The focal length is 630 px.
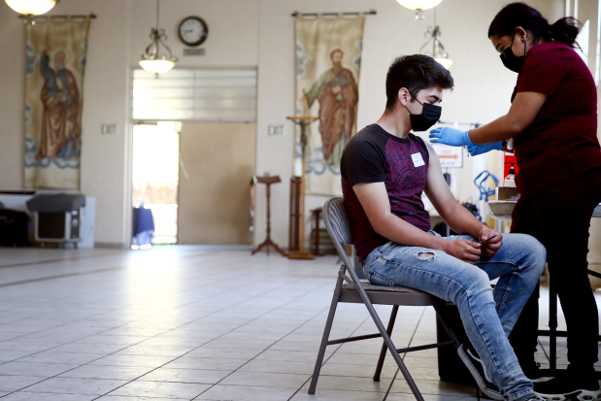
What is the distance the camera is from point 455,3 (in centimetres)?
913

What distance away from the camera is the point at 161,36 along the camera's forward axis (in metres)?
9.67

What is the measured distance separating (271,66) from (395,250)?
25.8ft

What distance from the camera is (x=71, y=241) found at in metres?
9.56

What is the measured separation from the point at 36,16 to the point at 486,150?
373 inches

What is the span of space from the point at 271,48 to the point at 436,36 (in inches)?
95.9

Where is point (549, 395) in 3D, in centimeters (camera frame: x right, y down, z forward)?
(81, 64, 207)

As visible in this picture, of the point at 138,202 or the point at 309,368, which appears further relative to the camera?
the point at 138,202

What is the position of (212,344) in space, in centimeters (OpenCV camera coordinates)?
(-42, 68, 300)

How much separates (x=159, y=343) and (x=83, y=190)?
7.46 metres

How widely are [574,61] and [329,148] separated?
7.41 metres

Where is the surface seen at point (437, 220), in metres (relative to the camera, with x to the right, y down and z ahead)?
(1.43, 0.21, 6.62)

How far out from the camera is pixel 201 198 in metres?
10.6

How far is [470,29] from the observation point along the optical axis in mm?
9113

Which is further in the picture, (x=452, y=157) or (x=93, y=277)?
(x=452, y=157)

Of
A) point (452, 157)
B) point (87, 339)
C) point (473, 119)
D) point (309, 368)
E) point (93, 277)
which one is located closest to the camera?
point (309, 368)

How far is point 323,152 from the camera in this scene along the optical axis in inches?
371

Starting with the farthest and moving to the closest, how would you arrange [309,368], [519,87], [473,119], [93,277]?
[473,119] > [93,277] > [309,368] > [519,87]

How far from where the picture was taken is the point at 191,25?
31.6 ft

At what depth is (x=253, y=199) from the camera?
9679 millimetres

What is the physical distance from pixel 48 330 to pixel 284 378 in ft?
5.04

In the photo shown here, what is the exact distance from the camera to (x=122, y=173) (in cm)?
977

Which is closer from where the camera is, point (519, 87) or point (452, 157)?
point (519, 87)
